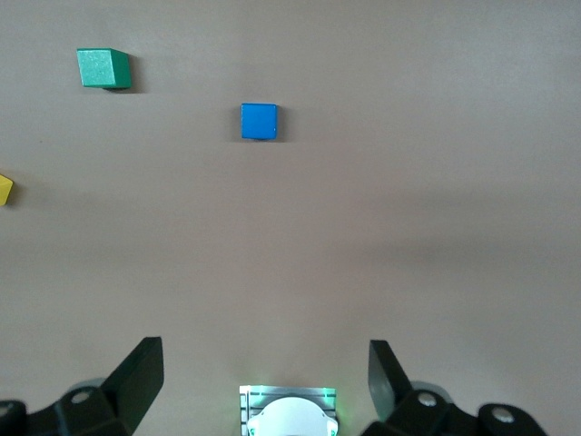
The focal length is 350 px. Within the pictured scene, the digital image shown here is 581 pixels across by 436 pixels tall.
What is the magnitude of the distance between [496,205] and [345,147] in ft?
0.91

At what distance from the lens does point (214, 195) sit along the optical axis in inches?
23.38

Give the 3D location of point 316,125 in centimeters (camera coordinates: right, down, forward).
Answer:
(3.7, -14.9, 55.7)

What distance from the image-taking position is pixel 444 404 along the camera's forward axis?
0.336 ft

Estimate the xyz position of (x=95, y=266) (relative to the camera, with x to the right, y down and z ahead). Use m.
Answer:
(-0.360, 0.086, 0.637)

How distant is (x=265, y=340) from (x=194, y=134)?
0.40 m

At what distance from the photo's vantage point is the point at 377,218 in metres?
0.60

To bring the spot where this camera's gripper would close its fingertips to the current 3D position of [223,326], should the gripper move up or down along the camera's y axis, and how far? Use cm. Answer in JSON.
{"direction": "down", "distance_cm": 14.5}

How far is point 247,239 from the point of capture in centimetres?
61.7

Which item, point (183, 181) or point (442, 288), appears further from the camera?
point (442, 288)

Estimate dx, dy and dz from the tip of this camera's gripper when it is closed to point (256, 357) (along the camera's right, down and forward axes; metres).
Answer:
(-0.061, 0.212, 0.528)

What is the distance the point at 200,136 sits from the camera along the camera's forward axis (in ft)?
1.85

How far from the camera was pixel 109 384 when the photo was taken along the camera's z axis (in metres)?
0.11

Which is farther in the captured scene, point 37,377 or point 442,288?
point 37,377

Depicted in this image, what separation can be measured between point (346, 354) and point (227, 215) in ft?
1.17

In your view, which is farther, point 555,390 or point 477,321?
point 555,390

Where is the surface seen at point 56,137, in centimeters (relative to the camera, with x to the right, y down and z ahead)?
(-38.6, -13.4, 56.8)

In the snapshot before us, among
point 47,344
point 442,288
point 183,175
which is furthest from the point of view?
point 47,344

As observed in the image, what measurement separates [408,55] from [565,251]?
43.9 cm

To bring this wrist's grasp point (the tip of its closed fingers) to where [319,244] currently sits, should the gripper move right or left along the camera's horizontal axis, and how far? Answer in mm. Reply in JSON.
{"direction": "right", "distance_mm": 56}

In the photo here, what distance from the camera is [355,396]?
71.7 centimetres

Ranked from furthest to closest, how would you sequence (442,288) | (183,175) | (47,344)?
(47,344) > (442,288) > (183,175)

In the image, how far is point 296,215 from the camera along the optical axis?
1.976 feet

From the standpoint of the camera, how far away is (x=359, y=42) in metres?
0.52

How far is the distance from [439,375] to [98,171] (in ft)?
2.44

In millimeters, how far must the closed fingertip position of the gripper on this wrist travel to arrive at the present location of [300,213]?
443

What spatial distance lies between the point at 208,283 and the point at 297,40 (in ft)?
1.43
